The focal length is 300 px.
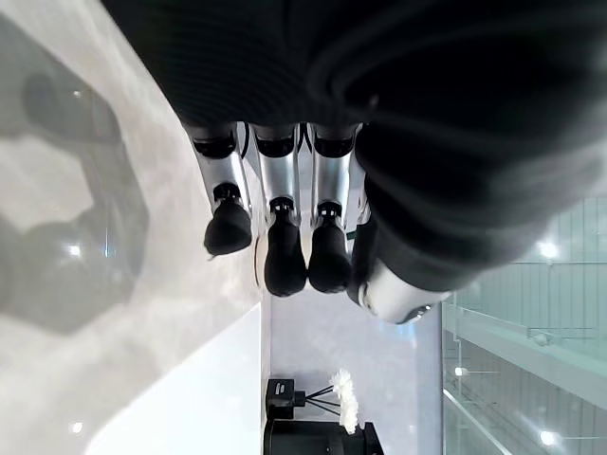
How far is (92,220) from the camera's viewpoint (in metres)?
0.13

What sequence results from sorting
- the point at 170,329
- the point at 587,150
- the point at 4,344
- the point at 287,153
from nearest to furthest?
the point at 587,150 → the point at 4,344 → the point at 287,153 → the point at 170,329

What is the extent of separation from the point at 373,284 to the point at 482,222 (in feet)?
0.19

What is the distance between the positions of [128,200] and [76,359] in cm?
7.7

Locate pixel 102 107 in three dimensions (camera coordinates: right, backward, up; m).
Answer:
(-0.094, -0.134, 0.063)

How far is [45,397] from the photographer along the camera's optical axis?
0.353 feet

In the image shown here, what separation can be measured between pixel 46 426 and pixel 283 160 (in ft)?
0.46

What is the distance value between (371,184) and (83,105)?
0.414 feet

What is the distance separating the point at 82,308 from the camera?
12.6 centimetres

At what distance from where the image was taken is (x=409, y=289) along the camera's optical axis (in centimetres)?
10.2

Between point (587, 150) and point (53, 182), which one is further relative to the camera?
point (53, 182)

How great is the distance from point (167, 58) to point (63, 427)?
140mm

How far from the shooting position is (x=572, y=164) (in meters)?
0.05

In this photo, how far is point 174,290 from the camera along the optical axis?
0.657 feet

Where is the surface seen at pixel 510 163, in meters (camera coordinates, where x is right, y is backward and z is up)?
(0.036, -0.054, 0.015)

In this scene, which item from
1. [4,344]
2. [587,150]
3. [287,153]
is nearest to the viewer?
[587,150]

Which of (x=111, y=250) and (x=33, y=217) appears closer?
(x=33, y=217)

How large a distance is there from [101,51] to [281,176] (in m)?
0.10

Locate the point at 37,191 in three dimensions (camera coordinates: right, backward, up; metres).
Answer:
(-0.096, -0.104, 0.019)

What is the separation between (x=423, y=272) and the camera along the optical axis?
87 millimetres

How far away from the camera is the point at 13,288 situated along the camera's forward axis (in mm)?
97

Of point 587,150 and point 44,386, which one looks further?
point 44,386

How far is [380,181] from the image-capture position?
0.241 feet
